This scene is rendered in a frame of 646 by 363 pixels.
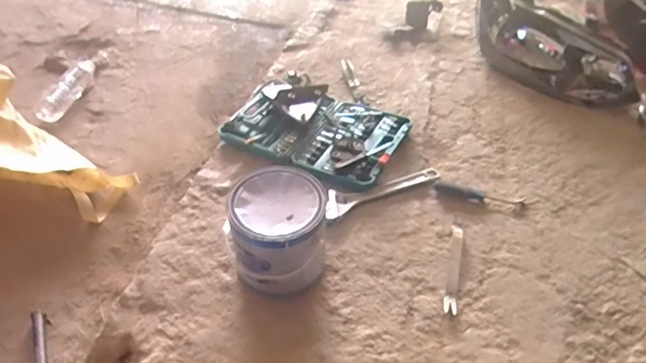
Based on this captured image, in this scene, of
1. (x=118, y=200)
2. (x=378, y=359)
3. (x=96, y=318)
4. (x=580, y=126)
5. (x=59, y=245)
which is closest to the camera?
(x=378, y=359)

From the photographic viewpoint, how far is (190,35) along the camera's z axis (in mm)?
1644

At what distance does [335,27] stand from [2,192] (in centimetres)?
113.0

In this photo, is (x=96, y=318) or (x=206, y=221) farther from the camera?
(x=206, y=221)

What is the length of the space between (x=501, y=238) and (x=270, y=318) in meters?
0.461

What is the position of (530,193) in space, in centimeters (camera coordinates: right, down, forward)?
(43.7, 2.6, 101.3)

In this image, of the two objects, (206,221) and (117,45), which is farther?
(117,45)

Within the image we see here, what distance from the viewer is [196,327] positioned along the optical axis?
76.6cm

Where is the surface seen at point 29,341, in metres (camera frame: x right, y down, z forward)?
(-0.472, 0.258, 0.775)

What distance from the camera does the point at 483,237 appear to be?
3.001 feet

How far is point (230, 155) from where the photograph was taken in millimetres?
1090

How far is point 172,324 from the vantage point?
0.773 meters

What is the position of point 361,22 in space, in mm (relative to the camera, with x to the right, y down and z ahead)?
(137, -564, 1704)

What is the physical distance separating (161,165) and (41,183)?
254mm

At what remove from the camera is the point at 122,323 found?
2.562 ft

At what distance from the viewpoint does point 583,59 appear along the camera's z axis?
50.98 inches

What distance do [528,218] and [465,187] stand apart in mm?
137

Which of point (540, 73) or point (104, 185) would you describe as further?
point (540, 73)

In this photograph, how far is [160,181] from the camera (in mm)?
1080

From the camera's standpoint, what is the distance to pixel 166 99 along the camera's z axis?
1.323m

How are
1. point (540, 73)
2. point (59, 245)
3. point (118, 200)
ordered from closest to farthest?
1. point (59, 245)
2. point (118, 200)
3. point (540, 73)

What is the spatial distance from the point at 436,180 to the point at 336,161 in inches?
8.59

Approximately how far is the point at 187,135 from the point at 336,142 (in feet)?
1.269
